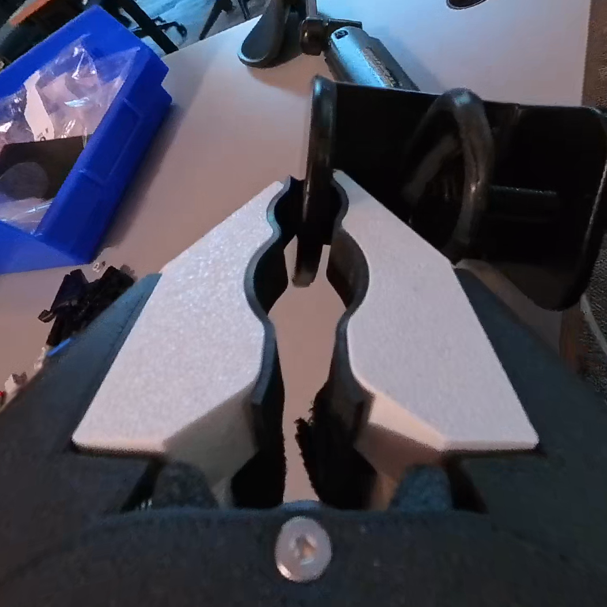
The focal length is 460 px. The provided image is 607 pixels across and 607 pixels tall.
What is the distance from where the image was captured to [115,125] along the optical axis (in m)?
0.366

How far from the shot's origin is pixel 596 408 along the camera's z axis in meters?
0.071

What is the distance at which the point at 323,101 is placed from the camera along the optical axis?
0.109m

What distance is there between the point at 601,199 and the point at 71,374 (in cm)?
12.6

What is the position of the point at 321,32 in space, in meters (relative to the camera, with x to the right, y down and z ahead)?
(0.012, -0.182, 0.283)

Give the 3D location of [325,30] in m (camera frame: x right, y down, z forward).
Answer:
(0.015, -0.182, 0.281)

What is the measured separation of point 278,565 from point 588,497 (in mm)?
39

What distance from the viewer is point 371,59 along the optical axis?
0.240 meters

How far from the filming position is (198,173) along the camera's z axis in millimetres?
344

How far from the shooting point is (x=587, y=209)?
12.0 centimetres

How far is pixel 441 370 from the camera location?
0.250ft

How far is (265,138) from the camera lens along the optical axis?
314 millimetres

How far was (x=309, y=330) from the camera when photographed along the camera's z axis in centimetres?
22.2

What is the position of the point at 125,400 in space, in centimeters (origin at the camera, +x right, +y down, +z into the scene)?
(-2.6, 1.3, 7.2)

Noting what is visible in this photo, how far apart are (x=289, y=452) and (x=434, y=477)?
0.145 meters
